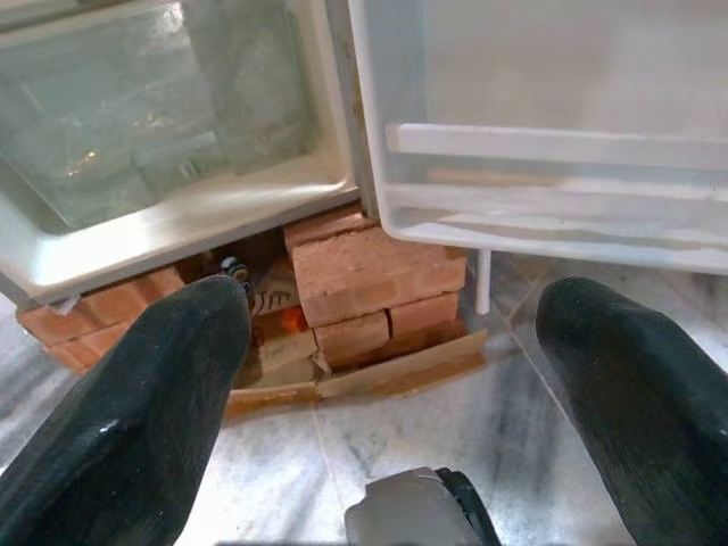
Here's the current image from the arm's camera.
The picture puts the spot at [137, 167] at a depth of 0.567 m.
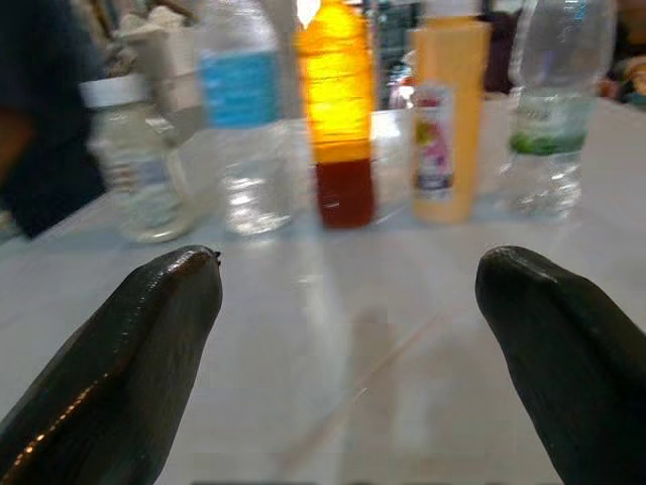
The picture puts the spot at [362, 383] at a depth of 0.198 m.
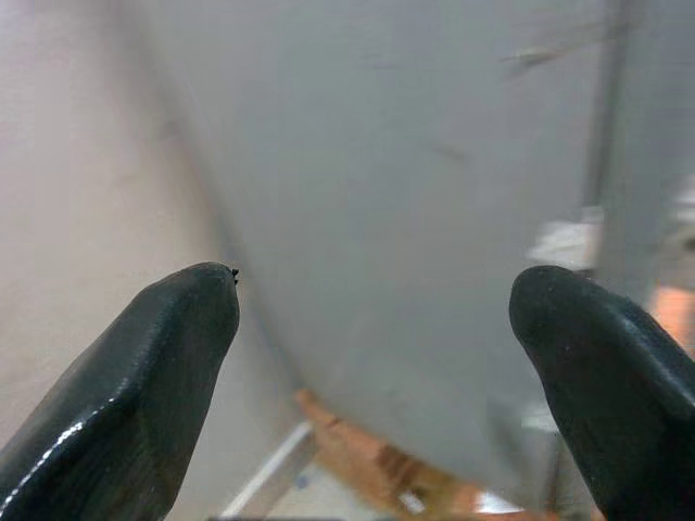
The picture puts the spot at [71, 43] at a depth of 0.430 m.
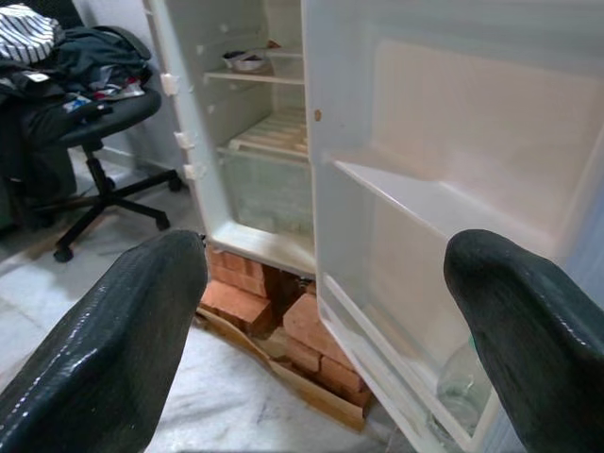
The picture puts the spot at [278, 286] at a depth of 1.076 m.
